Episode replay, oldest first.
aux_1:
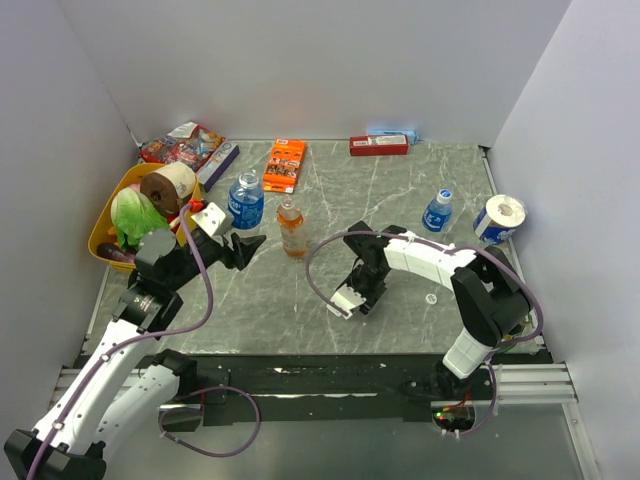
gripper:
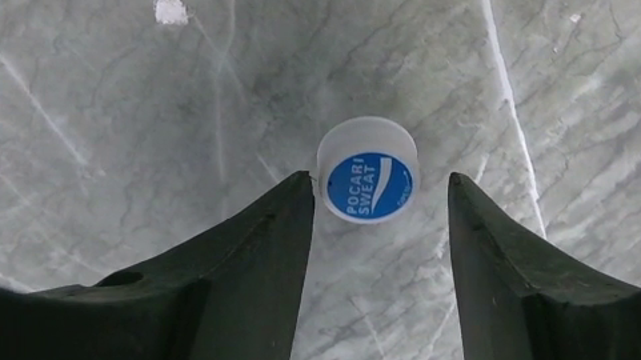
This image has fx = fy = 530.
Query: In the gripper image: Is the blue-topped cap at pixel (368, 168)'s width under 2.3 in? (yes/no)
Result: Yes.
